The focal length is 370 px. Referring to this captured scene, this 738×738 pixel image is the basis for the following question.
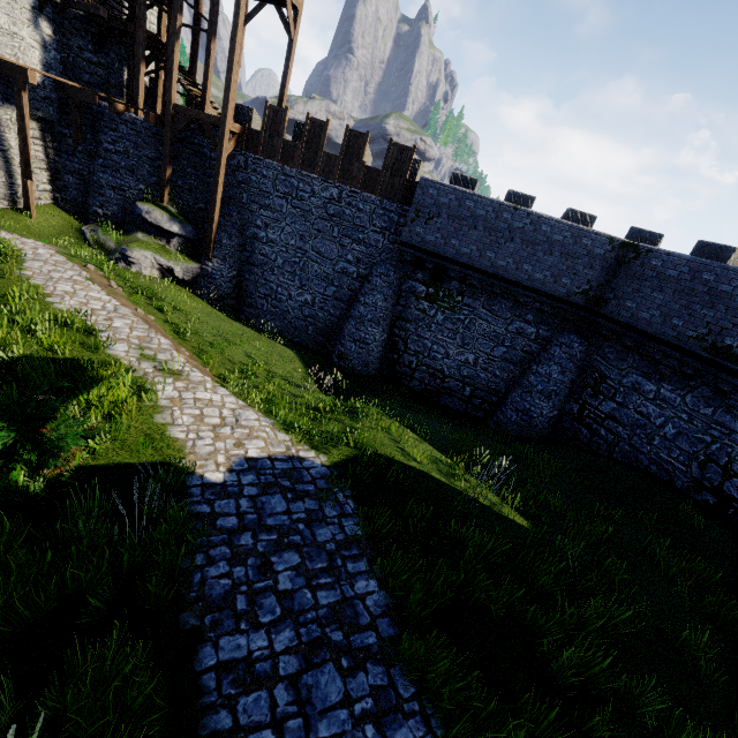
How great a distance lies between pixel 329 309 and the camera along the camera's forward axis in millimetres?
18375

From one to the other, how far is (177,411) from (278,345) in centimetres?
956

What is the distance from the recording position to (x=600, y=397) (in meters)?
14.2

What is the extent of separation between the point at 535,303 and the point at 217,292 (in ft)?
49.1

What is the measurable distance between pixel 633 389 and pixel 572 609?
10.1 metres

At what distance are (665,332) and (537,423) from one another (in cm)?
532

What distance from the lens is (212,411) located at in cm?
829

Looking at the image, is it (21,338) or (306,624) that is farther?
(21,338)

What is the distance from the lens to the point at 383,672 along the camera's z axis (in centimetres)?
463

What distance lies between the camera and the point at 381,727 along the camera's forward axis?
13.6 ft

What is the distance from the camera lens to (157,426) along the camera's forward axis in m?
7.27

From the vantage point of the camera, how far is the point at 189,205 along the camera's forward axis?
60.9ft

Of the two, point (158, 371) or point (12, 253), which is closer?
point (158, 371)

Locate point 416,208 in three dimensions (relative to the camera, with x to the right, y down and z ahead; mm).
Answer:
(1970, -6621, 15188)

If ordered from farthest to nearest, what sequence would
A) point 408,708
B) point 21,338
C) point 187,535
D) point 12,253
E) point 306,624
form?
point 12,253
point 21,338
point 187,535
point 306,624
point 408,708

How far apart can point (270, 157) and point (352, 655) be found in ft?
61.1

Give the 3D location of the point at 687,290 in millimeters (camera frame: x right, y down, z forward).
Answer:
(10099, -2502, 11688)

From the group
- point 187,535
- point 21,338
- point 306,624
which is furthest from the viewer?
point 21,338

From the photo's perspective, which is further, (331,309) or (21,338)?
(331,309)

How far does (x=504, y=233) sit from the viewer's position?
14422 mm

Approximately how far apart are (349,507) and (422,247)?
11828 mm

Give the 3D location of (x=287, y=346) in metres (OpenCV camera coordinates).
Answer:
(-3.89, -1.08, 17.67)

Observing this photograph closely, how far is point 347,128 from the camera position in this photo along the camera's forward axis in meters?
15.5
